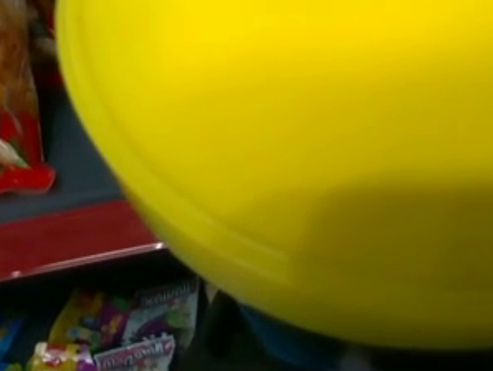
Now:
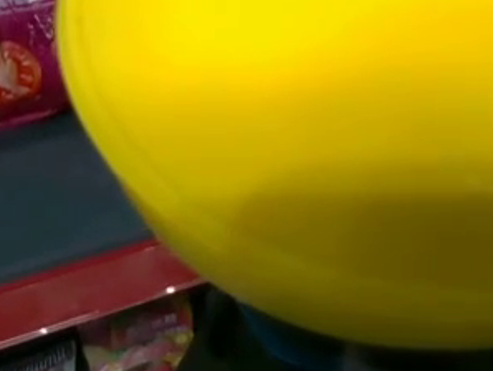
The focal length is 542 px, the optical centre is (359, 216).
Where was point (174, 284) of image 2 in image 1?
hidden
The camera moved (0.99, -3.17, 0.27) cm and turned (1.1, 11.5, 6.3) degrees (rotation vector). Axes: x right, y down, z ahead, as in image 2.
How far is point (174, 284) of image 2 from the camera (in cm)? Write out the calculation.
Same point in image 1: hidden, so can't triangulate
Depth by eye ≈ 35.3 cm
